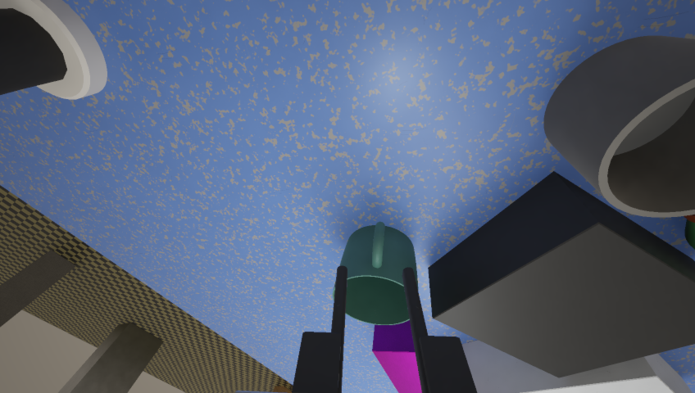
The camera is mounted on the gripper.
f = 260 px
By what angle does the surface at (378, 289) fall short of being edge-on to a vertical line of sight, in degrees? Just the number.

3

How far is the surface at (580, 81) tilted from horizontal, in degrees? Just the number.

89

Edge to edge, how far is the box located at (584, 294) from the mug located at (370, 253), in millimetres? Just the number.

21

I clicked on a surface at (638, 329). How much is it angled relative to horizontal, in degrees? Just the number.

0

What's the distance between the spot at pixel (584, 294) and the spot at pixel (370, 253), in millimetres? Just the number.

182

